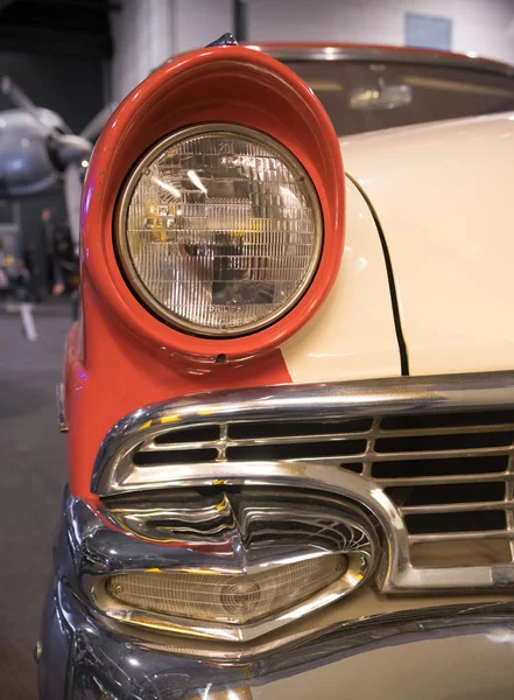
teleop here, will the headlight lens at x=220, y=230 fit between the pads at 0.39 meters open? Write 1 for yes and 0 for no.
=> 1
